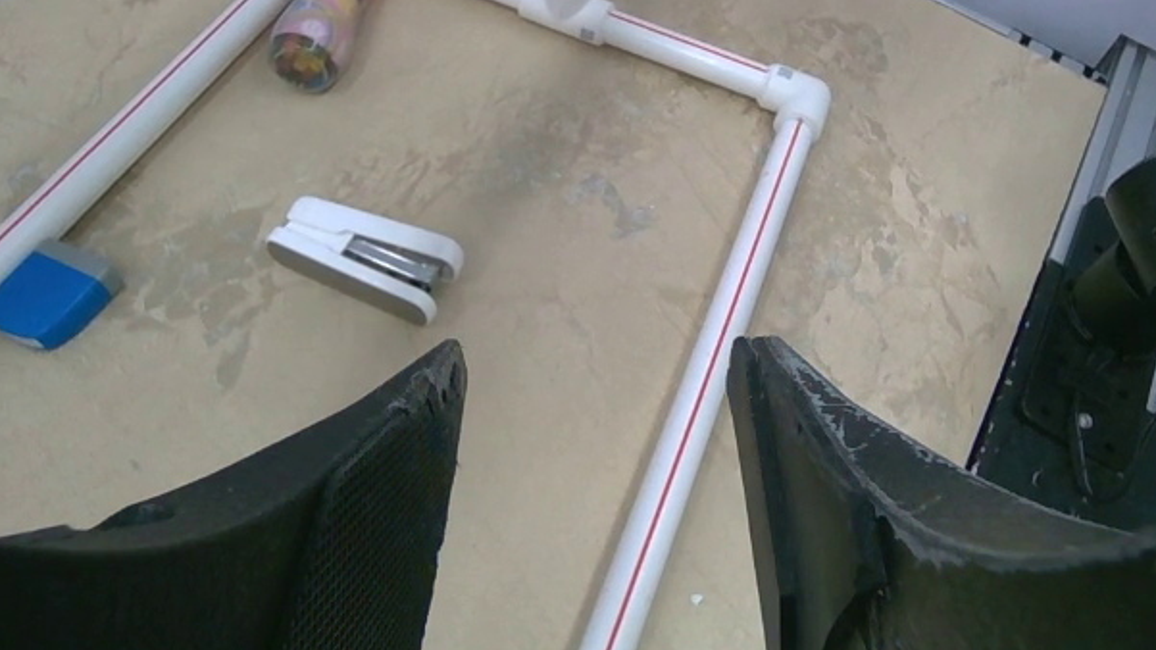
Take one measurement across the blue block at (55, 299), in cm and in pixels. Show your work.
Actual span ≈ 4.8 cm
Edges: (20, 264), (84, 328)
Span in the image = √((84 − 20)² + (328 − 264)²) = 91 px
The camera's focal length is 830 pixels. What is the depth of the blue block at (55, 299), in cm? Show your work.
Depth = focal length × actual span / span in the image = 830 × 4.8 / 91 = 43.8 cm
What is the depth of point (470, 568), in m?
0.403
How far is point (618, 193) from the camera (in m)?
0.542
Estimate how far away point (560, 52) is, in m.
0.605
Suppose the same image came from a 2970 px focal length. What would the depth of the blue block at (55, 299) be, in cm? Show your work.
Depth = focal length × actual span / span in the image = 2970 × 4.8 / 91 = 156.7 cm
